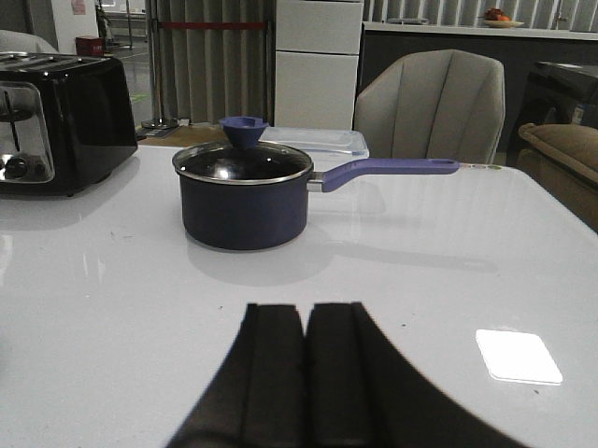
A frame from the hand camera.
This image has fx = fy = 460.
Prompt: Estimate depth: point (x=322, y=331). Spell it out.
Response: Ten centimetres

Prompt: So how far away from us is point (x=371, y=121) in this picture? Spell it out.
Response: One hundred fifty-eight centimetres

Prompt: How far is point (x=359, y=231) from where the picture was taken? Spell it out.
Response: Sixty-one centimetres

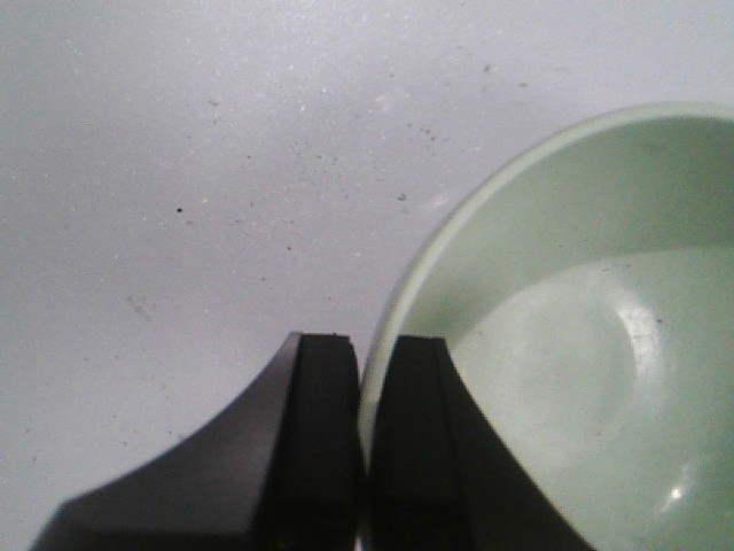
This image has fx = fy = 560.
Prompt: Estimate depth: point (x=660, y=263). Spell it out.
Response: Sixteen centimetres

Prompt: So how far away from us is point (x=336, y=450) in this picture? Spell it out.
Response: Eight centimetres

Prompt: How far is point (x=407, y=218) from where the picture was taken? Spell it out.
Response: Nineteen centimetres

